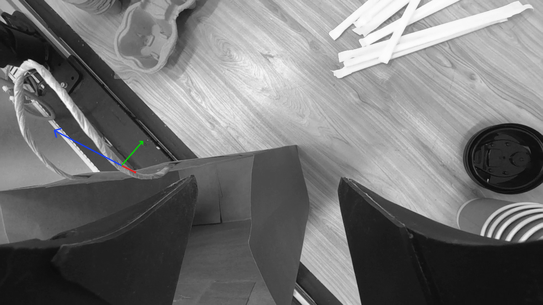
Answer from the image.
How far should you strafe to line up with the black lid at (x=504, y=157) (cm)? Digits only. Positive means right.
31.4
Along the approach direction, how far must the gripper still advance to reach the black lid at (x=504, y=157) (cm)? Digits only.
14.1
